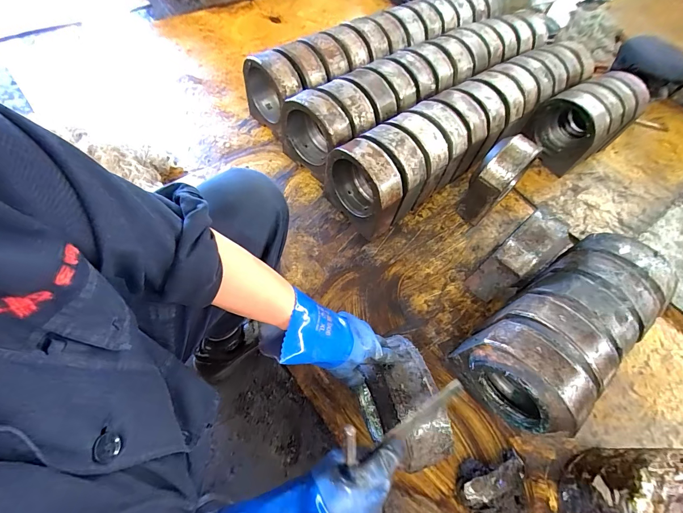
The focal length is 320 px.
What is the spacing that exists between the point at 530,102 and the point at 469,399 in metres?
0.897

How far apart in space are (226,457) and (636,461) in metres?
0.773

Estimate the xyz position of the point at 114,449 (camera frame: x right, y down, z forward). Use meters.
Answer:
(-0.169, 0.144, 0.239)

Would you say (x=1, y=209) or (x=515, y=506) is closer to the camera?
(x=1, y=209)

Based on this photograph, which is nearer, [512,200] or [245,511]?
[245,511]

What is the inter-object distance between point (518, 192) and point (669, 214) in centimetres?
51.6

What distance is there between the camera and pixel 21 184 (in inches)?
7.59

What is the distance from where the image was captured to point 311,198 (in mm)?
984

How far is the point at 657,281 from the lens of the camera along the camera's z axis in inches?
27.17

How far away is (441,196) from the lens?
40.74 inches

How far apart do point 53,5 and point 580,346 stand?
7.299ft

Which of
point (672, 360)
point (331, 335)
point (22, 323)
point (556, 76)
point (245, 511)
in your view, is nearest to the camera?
point (22, 323)

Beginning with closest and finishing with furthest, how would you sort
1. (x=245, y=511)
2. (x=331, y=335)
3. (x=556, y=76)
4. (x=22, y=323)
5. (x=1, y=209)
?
(x=1, y=209)
(x=22, y=323)
(x=245, y=511)
(x=331, y=335)
(x=556, y=76)

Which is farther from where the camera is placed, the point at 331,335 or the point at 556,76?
the point at 556,76

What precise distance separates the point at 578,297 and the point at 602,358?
12.1cm

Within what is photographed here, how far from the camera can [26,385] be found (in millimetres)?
190

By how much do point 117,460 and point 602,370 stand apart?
756 mm

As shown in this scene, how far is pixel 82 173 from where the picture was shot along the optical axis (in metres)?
0.233

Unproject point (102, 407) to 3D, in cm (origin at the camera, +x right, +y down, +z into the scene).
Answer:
(-17.9, 11.3, 24.0)

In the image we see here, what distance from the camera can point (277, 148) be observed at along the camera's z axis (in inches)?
41.21

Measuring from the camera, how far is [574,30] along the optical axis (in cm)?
155.7

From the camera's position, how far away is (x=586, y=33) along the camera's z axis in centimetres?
150.5

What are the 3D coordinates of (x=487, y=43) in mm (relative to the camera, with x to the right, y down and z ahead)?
(479, -698, 1048)
